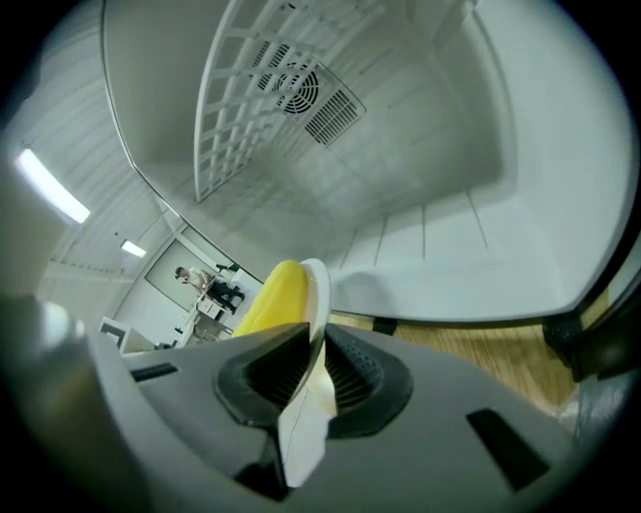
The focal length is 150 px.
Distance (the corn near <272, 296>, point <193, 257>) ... 5298 mm
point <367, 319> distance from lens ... 183 mm
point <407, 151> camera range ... 181 mm
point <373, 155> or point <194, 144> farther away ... point <373, 155>
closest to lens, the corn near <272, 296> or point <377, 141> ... the corn near <272, 296>
